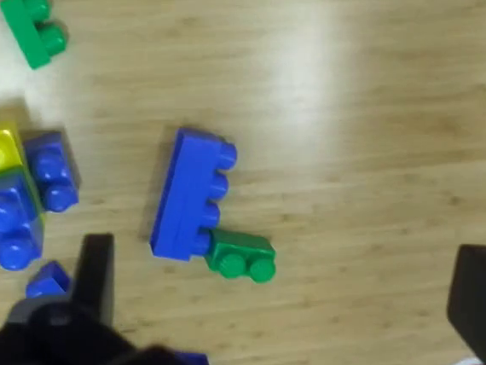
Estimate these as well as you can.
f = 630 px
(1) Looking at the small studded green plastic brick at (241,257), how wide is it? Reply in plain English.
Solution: Side to side, the width of the small studded green plastic brick at (241,257) is about 6.3 centimetres.
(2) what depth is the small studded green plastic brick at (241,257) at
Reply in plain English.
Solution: Seen from the camera, the small studded green plastic brick at (241,257) lies at a depth of 61.3 centimetres.
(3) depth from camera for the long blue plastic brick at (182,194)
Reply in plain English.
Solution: In this image, the depth of the long blue plastic brick at (182,194) is roughly 60.0 centimetres.
